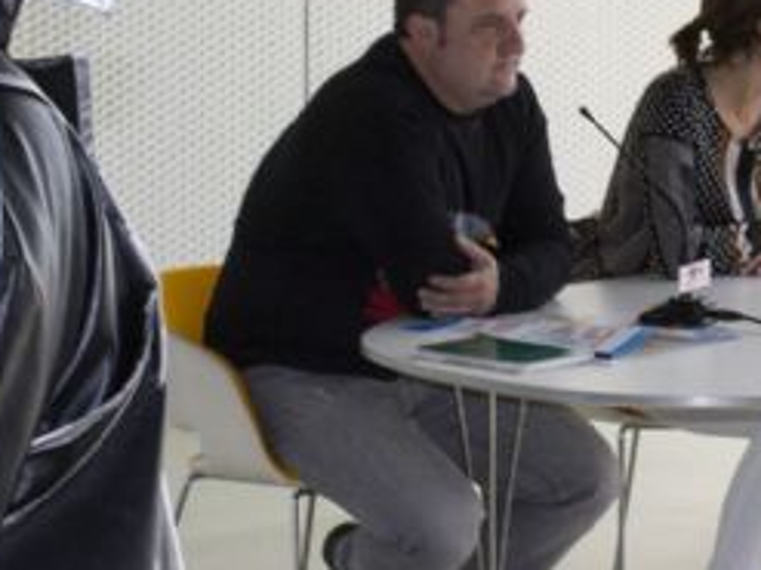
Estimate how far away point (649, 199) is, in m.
3.809
